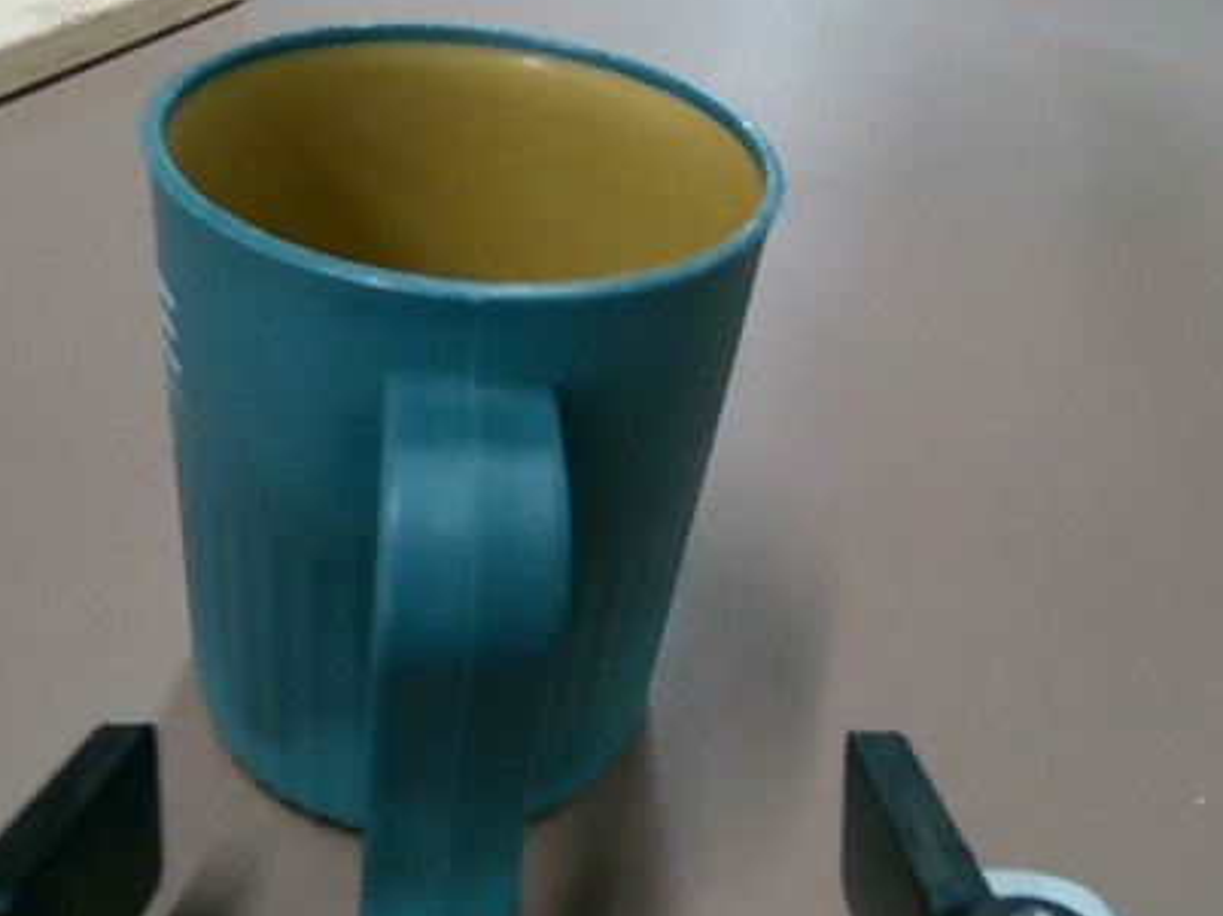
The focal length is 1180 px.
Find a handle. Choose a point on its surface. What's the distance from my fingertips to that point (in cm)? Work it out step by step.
Where the fingertips would meet: pixel (507, 750), depth ≈ 16.4 cm
Handle: pixel (473, 549), depth ≈ 11.0 cm
Ahead = object depth - fingertip depth = 11.0 - 16.4 = -5.4 cm
Right of the fingertips ≈ 0.0 cm
Down from the fingertips ≈ -3.9 cm
Distance = sqrt(ahead^2 + right^2 + down^2) = sqrt((-5.4)^2 + 0.0^2 + (-3.9)^2) = 6.7 cm
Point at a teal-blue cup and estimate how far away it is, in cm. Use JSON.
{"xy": [460, 254], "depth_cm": 19.3}
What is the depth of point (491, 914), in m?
0.131
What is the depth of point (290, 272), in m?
0.121
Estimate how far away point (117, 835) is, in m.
0.137
